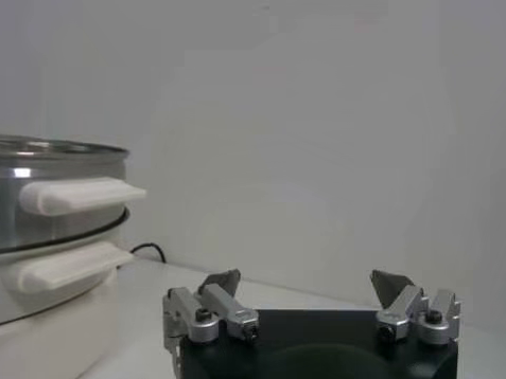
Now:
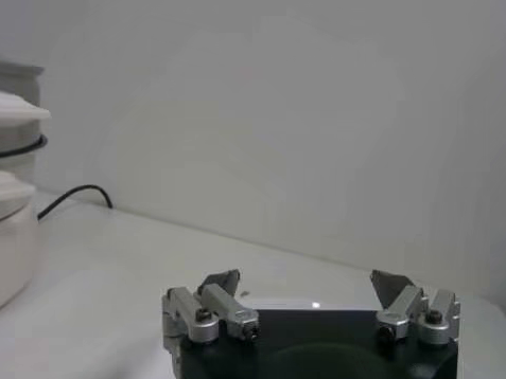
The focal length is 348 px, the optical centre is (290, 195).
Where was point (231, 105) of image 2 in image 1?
[275, 165]
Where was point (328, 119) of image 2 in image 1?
[364, 173]
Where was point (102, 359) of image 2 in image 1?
out of view
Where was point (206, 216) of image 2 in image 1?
[253, 267]
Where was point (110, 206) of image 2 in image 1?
[164, 261]
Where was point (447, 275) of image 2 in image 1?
[492, 316]
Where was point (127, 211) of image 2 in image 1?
[179, 265]
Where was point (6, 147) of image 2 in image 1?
[107, 221]
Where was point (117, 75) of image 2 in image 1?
[171, 144]
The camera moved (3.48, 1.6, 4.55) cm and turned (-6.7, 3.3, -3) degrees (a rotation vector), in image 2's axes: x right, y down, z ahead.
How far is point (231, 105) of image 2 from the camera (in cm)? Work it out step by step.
Match in image 1: (275, 165)
Lens distortion: small
Corrected for the turn = (275, 165) rotated by (6.7, -3.3, 3) degrees = (257, 122)
Disparity in x = 257 - 231 = 26 px
Pixels from centre = 257 - 290 = -33 px
Depth = (focal length * move right - pixels from centre * move ahead) / disparity = (348 * 3.48 - (-33) * 4.55) / 26 = (1211.04 - (-150.15)) / 26 = 1361.19 / 26 = 52.4 cm
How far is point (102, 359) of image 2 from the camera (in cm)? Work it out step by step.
Match in image 1: out of view, so can't triangulate
Estimated depth ≈ 28.8 cm
